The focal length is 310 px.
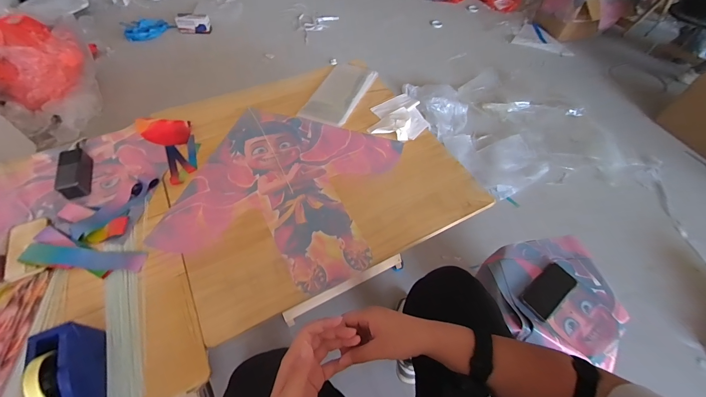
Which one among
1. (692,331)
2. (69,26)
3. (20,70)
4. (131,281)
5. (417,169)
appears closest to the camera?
(131,281)

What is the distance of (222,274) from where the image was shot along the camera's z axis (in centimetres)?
68.4

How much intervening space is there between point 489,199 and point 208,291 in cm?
73.2

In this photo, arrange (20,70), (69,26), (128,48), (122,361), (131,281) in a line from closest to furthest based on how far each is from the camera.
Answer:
1. (122,361)
2. (131,281)
3. (20,70)
4. (69,26)
5. (128,48)

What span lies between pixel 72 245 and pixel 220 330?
0.39 m

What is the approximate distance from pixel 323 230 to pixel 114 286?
1.514 feet

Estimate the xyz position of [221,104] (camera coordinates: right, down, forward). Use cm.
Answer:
(-47.5, -34.1, 110.4)

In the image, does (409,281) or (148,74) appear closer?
(409,281)

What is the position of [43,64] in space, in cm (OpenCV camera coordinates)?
(-146.6, -63.7, 144.7)

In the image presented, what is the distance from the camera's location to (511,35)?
80.88 inches

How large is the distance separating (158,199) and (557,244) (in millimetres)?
1055

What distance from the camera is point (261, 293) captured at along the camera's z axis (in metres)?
0.67

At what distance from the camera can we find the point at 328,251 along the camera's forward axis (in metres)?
0.72

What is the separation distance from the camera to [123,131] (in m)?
0.91

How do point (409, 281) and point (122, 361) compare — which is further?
point (409, 281)

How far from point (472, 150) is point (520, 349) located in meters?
1.29

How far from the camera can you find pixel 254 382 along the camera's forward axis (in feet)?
1.90

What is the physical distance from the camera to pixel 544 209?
1.41m

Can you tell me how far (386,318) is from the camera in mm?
448

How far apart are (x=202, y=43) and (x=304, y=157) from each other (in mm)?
1949

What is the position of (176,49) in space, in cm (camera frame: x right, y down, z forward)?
(-125.1, -105.3, 216.3)

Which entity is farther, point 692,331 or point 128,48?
point 128,48

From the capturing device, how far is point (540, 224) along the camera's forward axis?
135.4 cm
